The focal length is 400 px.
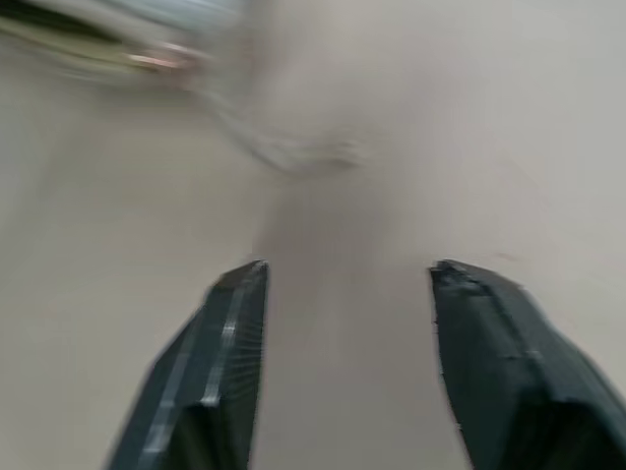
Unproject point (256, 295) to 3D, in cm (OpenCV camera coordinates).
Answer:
(-1.2, 1.2, 8.2)

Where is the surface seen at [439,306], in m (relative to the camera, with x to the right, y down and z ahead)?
(0.028, 0.016, 0.089)

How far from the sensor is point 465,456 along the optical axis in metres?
0.073

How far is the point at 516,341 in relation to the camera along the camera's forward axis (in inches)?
2.53

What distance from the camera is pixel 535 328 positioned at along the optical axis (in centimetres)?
6.6

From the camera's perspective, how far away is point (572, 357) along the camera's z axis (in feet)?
0.200

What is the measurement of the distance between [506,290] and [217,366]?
0.054 metres

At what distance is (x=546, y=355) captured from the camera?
0.202 ft

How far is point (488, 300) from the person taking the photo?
0.074 meters

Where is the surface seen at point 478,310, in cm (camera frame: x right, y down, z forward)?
(3.0, 1.4, 7.2)

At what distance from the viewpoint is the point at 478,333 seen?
71mm

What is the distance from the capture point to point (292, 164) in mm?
122

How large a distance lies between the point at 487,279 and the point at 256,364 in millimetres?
49

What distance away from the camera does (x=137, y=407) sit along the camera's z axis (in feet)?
0.198
